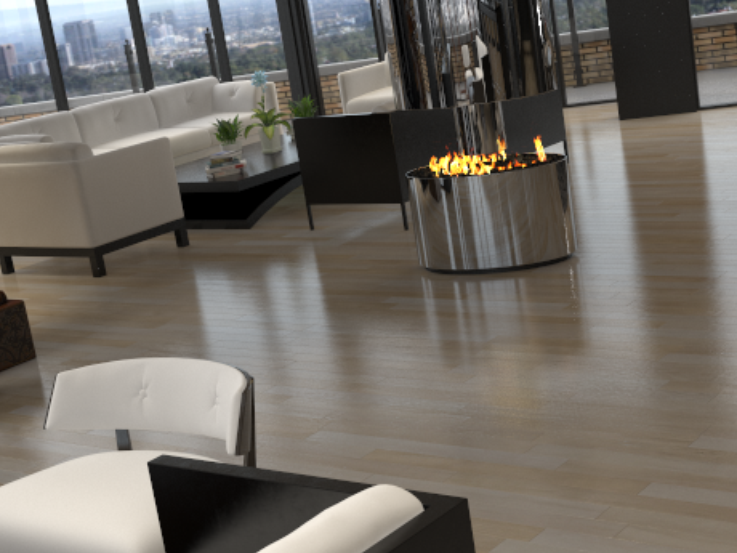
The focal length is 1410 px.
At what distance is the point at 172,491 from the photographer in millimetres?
3017

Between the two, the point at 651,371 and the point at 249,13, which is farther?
the point at 249,13

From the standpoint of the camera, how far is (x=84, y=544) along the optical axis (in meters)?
3.56

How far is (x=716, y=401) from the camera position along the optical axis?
502 cm

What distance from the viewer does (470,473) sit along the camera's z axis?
4.72 metres

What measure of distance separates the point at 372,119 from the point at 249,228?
4.72 feet

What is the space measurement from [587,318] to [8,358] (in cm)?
287

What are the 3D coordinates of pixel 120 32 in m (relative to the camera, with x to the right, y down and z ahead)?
(-2.14, -2.11, 12.28)

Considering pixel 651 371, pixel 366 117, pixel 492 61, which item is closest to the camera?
pixel 651 371

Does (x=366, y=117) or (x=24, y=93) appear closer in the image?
(x=366, y=117)

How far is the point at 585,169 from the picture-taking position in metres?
10.0

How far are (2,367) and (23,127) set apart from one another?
4.45 metres

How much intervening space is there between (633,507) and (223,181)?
5.94 meters

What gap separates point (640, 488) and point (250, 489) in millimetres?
1879

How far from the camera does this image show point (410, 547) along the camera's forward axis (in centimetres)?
244

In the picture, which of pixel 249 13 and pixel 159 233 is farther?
pixel 249 13

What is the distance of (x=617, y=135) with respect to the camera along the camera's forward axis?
1131 cm

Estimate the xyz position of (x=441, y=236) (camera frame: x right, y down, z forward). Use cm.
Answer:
(39, -21, 748)

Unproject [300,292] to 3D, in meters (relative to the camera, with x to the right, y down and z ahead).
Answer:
(-0.37, 0.09, 7.68)

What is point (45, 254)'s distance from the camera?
9.22m

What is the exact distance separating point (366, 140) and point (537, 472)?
14.9 feet

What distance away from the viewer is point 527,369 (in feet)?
18.8

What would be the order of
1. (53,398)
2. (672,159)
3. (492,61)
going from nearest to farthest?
(53,398) < (492,61) < (672,159)
